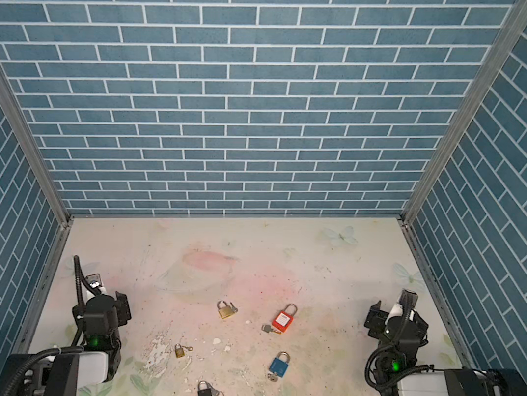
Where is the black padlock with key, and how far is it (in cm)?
(206, 393), 85.5 cm
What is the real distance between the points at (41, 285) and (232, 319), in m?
0.60
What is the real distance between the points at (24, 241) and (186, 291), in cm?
48.9
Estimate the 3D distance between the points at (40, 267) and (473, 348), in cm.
127.1
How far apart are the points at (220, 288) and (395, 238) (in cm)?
61.8
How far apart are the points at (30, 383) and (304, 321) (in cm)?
68.4
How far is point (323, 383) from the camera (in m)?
0.88
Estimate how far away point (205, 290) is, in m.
1.05
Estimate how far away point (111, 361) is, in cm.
70.2
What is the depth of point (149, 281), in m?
1.07
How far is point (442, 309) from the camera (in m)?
1.07
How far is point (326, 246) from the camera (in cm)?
116.4
